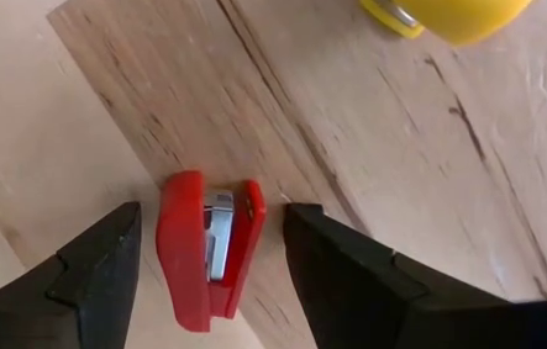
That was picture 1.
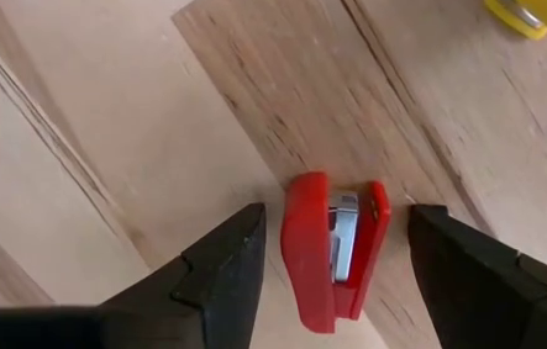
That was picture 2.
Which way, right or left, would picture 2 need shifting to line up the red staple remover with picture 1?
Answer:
left
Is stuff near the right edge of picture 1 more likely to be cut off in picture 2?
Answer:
yes
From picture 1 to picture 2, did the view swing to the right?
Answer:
no
